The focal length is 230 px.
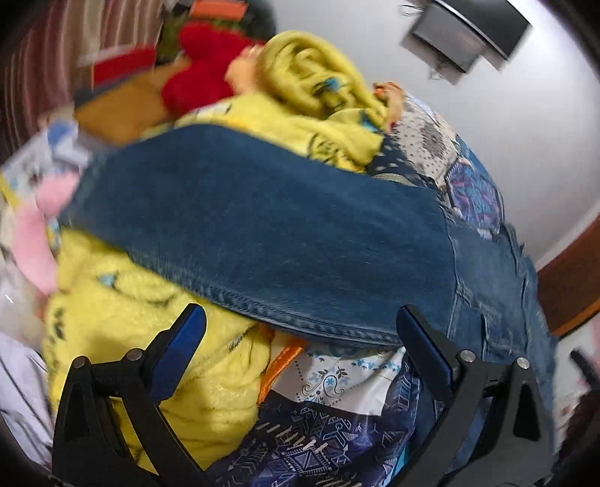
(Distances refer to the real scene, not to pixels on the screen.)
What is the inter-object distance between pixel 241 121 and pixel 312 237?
167 millimetres

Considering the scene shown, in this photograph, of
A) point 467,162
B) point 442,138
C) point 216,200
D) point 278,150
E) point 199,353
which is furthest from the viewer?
point 467,162

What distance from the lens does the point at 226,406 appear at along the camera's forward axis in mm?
133

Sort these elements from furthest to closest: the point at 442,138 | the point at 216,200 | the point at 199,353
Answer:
the point at 442,138, the point at 216,200, the point at 199,353

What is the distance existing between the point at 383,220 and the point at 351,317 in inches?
3.54

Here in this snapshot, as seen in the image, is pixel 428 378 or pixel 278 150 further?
pixel 278 150

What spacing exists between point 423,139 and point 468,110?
1.068m

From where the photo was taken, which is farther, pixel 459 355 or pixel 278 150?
pixel 278 150

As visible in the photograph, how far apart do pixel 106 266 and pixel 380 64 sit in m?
1.493

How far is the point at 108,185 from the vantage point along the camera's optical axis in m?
0.144

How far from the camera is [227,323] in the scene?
145mm

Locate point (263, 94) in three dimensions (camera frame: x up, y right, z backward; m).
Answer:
(0.202, -0.051, -0.268)

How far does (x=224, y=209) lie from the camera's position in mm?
153

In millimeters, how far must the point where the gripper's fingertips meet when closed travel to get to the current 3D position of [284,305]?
21

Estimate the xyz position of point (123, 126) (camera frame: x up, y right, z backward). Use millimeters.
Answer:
(172, -267, -237)

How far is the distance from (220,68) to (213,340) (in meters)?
0.332

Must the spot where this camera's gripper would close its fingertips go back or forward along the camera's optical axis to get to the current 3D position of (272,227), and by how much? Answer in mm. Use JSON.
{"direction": "forward", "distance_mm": 25}

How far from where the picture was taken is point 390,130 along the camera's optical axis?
40.9 cm

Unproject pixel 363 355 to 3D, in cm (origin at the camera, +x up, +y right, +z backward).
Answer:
(-9.6, 5.3, -17.1)

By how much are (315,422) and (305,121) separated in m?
0.311

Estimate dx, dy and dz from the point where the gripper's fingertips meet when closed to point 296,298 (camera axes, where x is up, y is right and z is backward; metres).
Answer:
(-0.003, -0.003, -0.019)

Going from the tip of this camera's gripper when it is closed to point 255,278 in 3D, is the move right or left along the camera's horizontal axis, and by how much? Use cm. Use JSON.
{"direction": "left", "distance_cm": 2.9}

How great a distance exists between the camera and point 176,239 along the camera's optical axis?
0.456 ft

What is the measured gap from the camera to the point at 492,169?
3.725 ft

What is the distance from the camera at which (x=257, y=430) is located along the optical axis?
14.6cm

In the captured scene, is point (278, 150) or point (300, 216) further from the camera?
point (278, 150)

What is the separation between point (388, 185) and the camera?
0.763 feet
